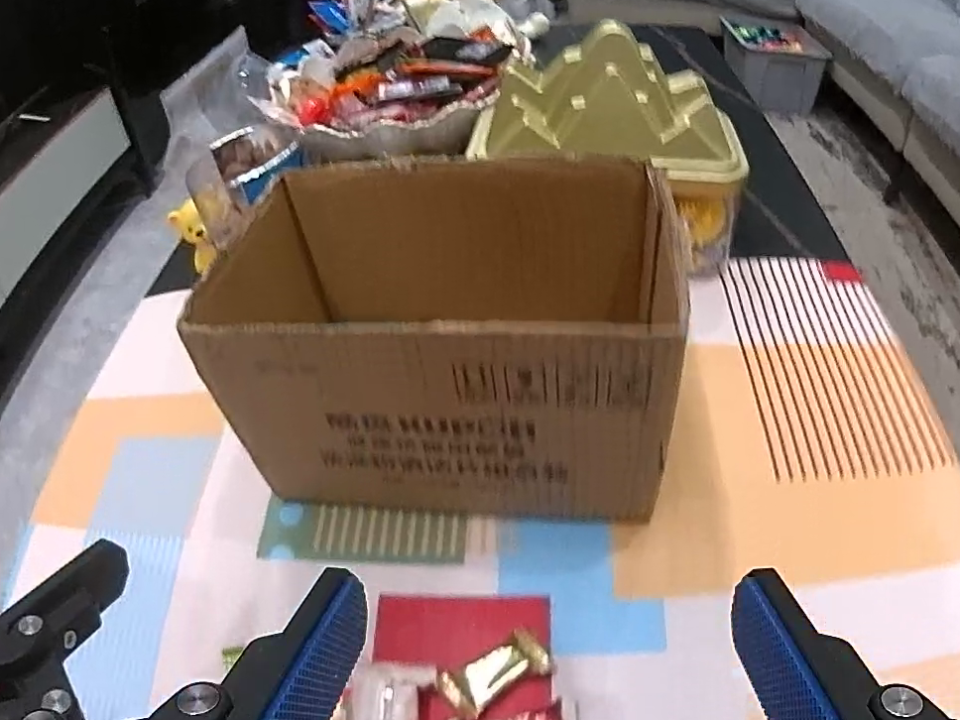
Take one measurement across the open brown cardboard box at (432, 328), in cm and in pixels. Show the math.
True span ≈ 20.1 cm
Edges: (424, 510), (441, 160)
Span in pixels = √((441 − 424)² + (510 − 160)²) = 350 px
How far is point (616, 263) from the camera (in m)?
0.37
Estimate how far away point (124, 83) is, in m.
1.25
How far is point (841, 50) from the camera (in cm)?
127.7
